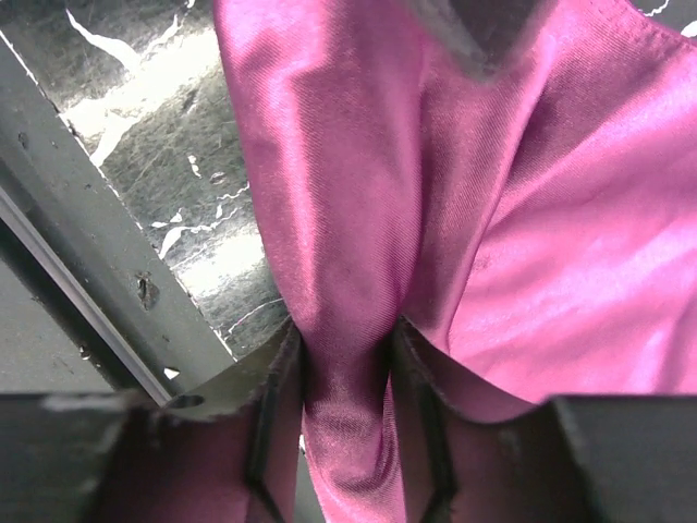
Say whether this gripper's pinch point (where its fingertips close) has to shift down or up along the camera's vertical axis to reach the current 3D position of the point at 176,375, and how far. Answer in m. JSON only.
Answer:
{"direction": "down", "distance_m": 0.026}

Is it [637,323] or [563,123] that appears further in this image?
[637,323]

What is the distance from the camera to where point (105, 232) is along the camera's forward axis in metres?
0.155

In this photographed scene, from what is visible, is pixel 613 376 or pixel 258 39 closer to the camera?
pixel 258 39

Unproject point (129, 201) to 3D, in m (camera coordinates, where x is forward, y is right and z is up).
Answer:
(0.136, -0.072, 0.021)

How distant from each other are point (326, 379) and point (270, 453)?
2.03 inches

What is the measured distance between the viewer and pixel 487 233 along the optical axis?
0.456ft

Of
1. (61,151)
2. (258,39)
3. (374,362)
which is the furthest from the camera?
(61,151)

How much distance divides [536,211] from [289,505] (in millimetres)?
112

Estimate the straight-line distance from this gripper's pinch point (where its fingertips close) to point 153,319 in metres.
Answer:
0.079

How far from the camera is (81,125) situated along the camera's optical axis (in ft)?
0.419

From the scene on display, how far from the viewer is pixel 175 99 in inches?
5.01

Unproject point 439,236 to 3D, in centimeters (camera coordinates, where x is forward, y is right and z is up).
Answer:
(13.1, 2.7, 0.9)

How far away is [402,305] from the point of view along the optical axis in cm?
13.9

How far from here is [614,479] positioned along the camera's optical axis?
0.030 m

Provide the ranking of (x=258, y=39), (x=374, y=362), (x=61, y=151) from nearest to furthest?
1. (x=258, y=39)
2. (x=374, y=362)
3. (x=61, y=151)

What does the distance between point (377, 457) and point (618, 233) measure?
0.363 ft

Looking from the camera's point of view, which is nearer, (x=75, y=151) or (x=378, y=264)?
(x=378, y=264)

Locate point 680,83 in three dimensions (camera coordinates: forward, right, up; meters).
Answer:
(0.125, 0.097, 0.054)

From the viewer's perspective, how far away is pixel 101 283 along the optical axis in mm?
161

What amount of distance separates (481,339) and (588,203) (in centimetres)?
5.9

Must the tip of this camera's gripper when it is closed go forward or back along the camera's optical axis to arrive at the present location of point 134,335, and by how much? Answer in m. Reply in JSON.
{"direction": "forward", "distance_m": 0.020}

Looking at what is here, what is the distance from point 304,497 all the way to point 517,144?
0.165 meters

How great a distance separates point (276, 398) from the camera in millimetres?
79

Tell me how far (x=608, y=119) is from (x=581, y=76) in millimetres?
15

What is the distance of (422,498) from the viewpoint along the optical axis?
0.076 metres

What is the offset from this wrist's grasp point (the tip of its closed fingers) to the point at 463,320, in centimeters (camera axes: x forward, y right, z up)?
(0.2, 4.1, 0.0)
